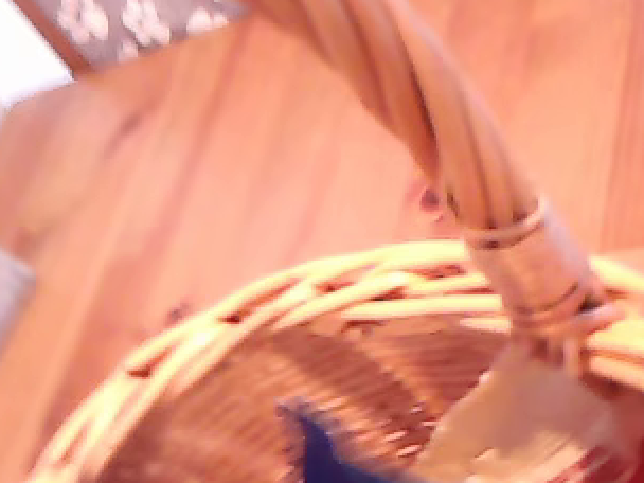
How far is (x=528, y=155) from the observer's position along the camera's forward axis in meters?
0.369

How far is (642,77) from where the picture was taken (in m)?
0.355

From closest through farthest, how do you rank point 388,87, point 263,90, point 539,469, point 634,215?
point 388,87, point 539,469, point 634,215, point 263,90

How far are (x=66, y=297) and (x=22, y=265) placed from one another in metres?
0.040

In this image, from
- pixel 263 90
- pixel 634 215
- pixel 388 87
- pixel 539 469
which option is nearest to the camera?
pixel 388 87

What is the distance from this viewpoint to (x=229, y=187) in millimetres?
487

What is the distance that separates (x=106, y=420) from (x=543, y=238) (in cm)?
12.7

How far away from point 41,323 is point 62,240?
56mm

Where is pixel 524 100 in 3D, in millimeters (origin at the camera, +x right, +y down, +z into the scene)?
(82, -57, 389)

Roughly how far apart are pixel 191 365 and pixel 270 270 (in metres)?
0.201

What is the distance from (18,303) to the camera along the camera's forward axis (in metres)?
0.545

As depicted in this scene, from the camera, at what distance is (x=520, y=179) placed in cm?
14.6

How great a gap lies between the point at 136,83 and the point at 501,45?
0.884ft

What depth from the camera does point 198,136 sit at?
0.534 metres

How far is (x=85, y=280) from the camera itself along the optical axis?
522mm

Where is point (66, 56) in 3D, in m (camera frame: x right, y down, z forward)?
(-0.162, -0.117, 0.666)

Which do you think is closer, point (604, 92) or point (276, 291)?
point (276, 291)

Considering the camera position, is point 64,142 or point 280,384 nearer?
point 280,384

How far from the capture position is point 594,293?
0.540 ft

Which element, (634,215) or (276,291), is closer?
(276,291)

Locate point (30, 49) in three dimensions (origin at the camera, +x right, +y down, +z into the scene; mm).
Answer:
(-189, -124, 687)

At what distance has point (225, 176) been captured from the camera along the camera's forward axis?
49.6 cm

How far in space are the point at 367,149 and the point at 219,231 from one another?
8.6cm
